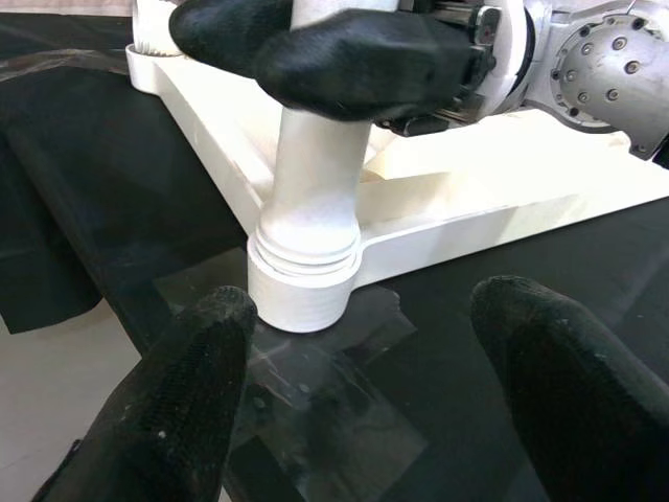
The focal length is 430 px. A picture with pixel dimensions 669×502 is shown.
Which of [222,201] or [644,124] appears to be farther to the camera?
[222,201]

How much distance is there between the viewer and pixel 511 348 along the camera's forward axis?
8.4cm

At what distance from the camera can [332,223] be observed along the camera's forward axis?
176mm

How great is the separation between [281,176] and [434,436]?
0.412 feet

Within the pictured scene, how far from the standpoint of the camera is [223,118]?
0.290m

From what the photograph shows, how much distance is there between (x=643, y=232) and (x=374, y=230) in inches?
10.05

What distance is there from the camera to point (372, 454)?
6.64 inches

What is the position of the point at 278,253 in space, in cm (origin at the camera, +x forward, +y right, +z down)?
(18.0, -2.6, 0.1)

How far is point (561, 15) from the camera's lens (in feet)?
0.600

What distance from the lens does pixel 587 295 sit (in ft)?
0.919

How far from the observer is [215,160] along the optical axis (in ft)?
0.905

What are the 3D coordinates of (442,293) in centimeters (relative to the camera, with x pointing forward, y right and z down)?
(24.9, 6.0, 2.4)

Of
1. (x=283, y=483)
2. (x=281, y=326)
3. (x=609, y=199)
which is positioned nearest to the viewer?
(x=283, y=483)

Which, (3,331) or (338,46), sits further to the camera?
(3,331)

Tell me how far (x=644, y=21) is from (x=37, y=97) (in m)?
0.417

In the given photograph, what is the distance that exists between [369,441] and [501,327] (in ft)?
0.350

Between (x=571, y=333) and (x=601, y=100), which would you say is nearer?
(x=571, y=333)

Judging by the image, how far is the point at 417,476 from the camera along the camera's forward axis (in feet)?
0.540

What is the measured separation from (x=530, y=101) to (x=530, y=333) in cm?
16.5

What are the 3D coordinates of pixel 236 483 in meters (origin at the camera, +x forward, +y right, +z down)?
(0.154, -0.037, 0.084)

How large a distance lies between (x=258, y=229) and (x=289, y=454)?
9.3 cm

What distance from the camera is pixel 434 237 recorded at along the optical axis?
0.242 meters

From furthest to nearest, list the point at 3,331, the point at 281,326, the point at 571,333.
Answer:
the point at 3,331 > the point at 281,326 > the point at 571,333
